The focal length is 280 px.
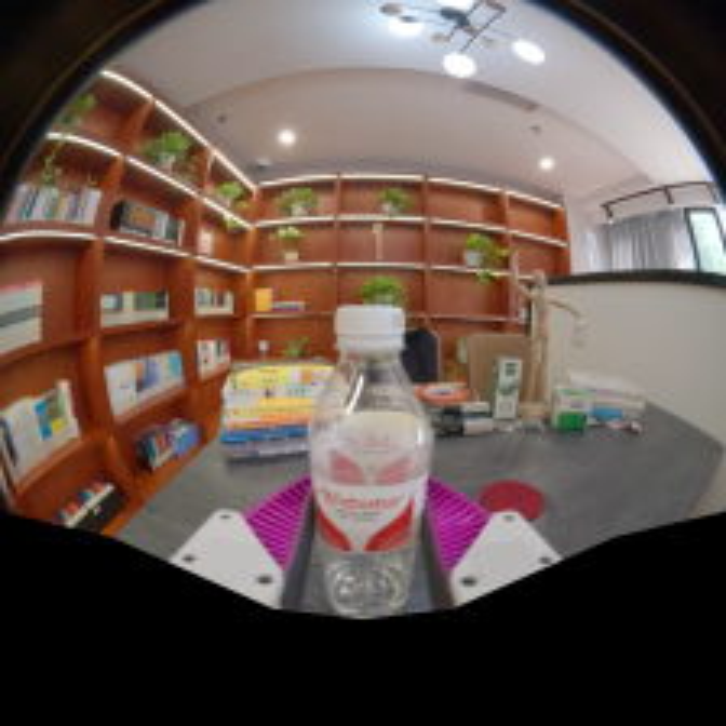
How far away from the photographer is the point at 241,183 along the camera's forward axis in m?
2.09

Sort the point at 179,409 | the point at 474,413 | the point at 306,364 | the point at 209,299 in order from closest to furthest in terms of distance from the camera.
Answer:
the point at 474,413 → the point at 306,364 → the point at 179,409 → the point at 209,299

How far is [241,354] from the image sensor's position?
261.1 centimetres

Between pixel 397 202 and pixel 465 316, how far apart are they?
1191 mm

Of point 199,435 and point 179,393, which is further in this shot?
point 199,435

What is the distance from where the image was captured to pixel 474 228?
2.29 metres

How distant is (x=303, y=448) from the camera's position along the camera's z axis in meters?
0.41

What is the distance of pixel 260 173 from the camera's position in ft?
7.24

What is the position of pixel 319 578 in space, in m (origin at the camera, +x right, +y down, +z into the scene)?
(-0.039, 0.187, 0.189)

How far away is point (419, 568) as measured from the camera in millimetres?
201

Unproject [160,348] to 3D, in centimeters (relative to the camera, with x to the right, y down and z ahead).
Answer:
(-137.3, -9.2, 154.4)

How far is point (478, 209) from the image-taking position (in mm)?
2335

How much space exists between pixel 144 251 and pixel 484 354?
1865 mm

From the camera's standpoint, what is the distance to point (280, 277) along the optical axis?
257.0 cm

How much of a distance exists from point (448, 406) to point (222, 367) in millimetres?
2144

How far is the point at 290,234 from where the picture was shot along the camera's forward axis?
229.7 cm

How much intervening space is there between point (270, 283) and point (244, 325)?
1.571ft

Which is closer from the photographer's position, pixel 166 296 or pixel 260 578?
pixel 260 578

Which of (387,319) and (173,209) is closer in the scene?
(387,319)

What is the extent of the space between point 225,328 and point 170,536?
255.9cm

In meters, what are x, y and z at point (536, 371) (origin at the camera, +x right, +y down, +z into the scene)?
(0.373, 0.019, 0.534)

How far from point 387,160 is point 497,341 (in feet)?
6.71

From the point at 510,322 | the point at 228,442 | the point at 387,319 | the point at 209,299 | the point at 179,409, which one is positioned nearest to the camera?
the point at 387,319
